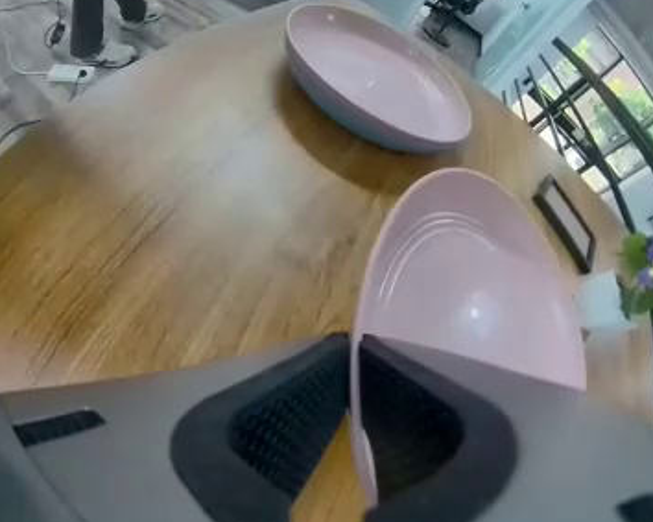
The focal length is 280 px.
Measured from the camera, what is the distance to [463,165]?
0.311 m

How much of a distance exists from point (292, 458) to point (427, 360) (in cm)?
5.6

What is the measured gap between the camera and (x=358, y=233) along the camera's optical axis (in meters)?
0.220

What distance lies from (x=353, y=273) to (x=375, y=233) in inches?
1.67

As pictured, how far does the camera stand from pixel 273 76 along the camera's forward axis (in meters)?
0.249

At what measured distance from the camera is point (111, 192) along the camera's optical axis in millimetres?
162

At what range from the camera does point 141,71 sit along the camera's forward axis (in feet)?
0.642

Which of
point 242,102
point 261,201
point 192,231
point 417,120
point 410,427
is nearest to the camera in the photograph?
point 410,427

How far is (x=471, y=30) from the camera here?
319.8 cm

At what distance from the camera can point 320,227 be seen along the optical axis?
209mm

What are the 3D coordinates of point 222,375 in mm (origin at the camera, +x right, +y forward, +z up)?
(-32, 84, -36)

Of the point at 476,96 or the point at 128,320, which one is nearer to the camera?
the point at 128,320

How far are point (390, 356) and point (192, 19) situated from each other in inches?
82.82

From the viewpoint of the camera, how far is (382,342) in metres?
0.108

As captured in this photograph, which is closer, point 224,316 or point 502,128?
point 224,316

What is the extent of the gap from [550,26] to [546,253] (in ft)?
8.474

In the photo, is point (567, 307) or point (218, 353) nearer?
point (218, 353)

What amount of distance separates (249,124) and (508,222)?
227 mm

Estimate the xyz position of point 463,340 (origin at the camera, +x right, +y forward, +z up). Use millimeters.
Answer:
(86, 167, -53)

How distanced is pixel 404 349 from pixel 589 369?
35.9 cm

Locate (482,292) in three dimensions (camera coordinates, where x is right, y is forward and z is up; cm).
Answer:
(10.9, 18.2, -2.5)

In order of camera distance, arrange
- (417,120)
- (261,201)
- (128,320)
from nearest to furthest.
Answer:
(128,320) < (261,201) < (417,120)

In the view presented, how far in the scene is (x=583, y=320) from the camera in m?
0.280
